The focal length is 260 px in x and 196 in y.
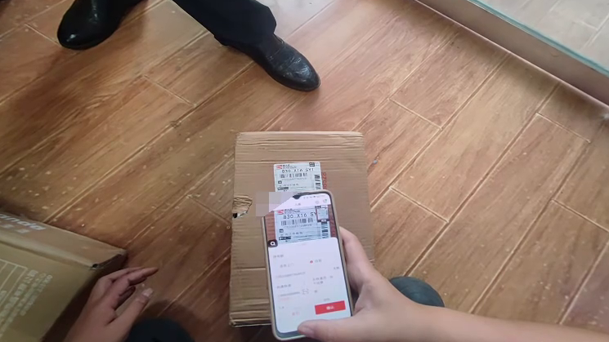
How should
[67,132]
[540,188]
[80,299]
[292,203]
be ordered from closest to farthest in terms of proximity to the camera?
[292,203] < [80,299] < [67,132] < [540,188]

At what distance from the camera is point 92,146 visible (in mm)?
503

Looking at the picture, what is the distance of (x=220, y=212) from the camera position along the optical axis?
521 millimetres

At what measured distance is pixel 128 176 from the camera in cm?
50.9

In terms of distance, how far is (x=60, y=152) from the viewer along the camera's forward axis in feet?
1.63

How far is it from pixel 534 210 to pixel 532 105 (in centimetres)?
32.3

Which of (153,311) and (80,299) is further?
(153,311)

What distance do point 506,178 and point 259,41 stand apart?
2.143 ft

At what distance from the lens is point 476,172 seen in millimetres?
569

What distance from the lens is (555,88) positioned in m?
0.60

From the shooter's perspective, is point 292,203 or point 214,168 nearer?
point 292,203

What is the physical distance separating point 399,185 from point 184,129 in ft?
1.55

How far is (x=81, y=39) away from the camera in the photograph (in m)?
0.47

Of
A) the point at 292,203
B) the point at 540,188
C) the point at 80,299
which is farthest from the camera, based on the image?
the point at 540,188

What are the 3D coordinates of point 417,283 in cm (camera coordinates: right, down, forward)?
(19.9, 25.6, 51.0)

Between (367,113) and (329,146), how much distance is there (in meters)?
0.18

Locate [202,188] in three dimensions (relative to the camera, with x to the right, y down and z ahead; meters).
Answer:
(-0.201, 0.044, 0.521)

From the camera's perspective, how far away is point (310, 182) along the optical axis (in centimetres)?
42.6

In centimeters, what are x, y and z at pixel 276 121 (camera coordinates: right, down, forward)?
(-5.9, -13.8, 52.7)

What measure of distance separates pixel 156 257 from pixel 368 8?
0.84 meters

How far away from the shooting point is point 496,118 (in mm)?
572

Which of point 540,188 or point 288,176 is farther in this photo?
point 540,188

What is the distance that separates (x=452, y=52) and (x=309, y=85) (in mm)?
384
